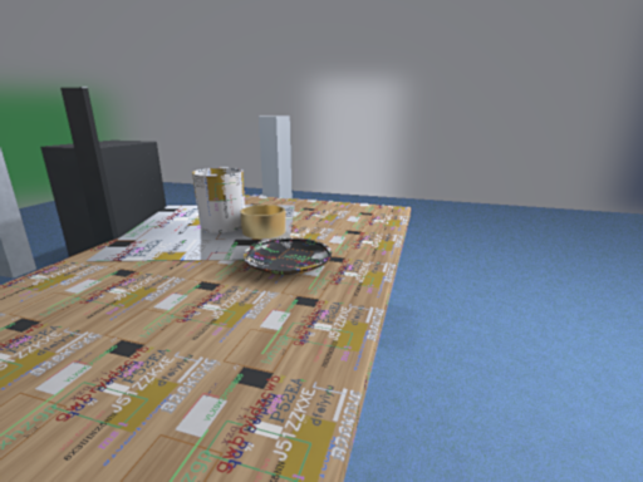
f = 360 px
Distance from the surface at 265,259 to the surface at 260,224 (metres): 0.119 m
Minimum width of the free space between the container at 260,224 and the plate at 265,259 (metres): 0.057 m
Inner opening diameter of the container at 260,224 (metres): 0.084 m
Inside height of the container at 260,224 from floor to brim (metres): 0.045 m
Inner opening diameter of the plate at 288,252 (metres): 0.135 m
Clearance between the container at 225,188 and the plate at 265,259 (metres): 0.136 m
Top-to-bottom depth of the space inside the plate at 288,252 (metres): 0.014 m
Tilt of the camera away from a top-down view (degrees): 70°
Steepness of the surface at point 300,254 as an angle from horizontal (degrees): 2°
